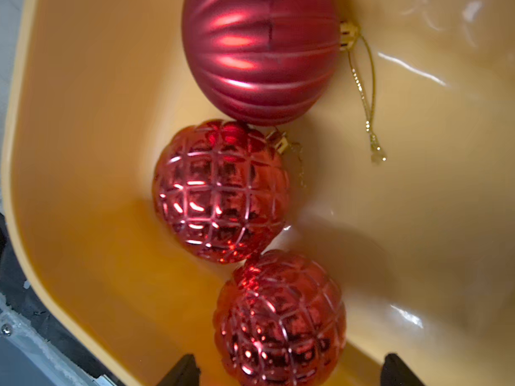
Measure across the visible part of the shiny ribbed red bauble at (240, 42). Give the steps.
Real span ≈ 5.2 cm
Opposite edges: (183, 42), (339, 42)
Apparent span = 339 - 183 = 156 px
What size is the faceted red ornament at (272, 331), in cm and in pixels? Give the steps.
Real span ≈ 5.2 cm
Opposite edges: (228, 372), (331, 279)
Apparent span = sqrt((331 - 228)^2 + (372 - 279)^2) = 139 px
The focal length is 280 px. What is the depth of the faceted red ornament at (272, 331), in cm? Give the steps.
Depth = focal length * real span / apparent span = 280 * 5.2 / 139 = 10.5 cm
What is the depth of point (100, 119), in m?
0.135
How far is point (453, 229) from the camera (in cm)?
12.1
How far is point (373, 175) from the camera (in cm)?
12.9
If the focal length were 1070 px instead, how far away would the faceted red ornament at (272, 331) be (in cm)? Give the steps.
Depth = focal length * real span / apparent span = 1070 * 5.2 / 139 = 40.0 cm
